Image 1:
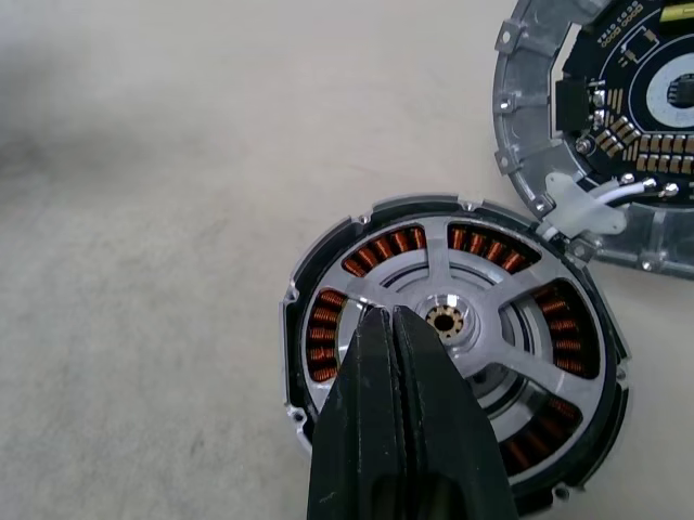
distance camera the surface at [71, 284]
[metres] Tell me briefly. Around 0.153 metres.
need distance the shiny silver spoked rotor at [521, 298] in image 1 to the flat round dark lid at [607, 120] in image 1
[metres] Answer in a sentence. The distance is about 0.047 metres.
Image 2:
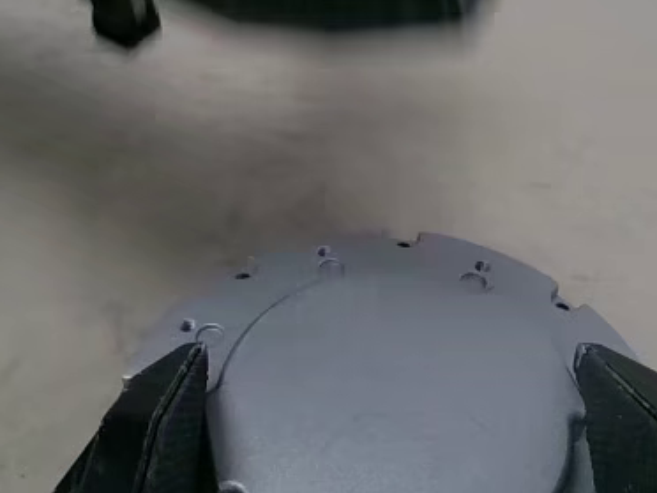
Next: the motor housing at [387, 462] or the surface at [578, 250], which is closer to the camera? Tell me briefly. the motor housing at [387, 462]
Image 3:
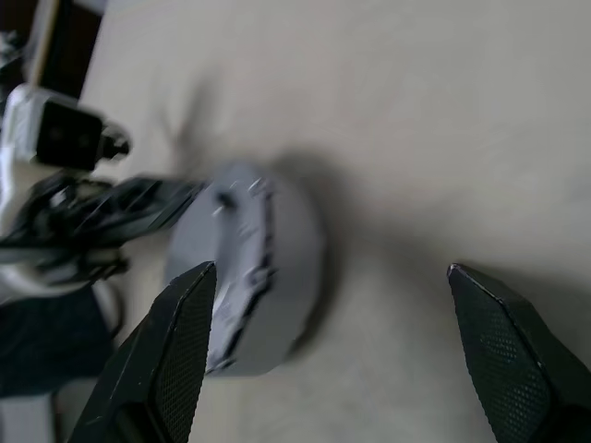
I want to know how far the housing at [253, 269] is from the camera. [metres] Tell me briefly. Somewhere near 0.113 metres.
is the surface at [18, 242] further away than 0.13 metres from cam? Yes
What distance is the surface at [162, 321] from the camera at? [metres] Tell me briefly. About 0.072 metres from the camera.
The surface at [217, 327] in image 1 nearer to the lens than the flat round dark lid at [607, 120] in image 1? No
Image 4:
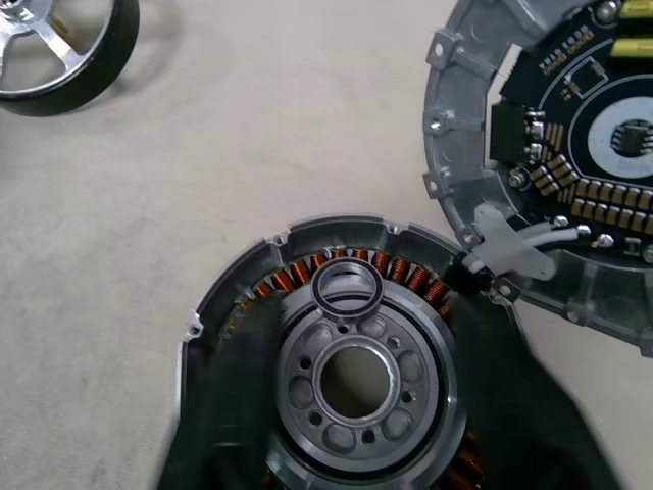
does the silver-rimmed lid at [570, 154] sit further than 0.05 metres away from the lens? Yes
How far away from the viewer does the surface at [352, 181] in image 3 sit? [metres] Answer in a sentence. The depth is 0.138 metres.
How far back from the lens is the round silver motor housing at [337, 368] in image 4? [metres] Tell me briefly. Close to 0.102 metres.
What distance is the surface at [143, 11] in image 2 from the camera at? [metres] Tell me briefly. Around 0.152 metres.
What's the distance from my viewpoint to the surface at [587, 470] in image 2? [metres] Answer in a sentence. The depth is 0.096 metres.
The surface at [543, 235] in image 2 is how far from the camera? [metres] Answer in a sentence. It's about 0.183 metres away.
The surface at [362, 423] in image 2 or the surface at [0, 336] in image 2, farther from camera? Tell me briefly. Looks like the surface at [0, 336] in image 2.
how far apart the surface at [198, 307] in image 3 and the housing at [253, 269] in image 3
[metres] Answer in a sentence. It's about 0.030 metres.
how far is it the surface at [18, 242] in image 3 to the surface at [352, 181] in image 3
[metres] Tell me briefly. Approximately 0.164 metres.
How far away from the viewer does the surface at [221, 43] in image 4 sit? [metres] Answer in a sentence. It's 0.188 metres away.
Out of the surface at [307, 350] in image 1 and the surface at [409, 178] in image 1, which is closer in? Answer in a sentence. The surface at [307, 350] in image 1 sits closer.
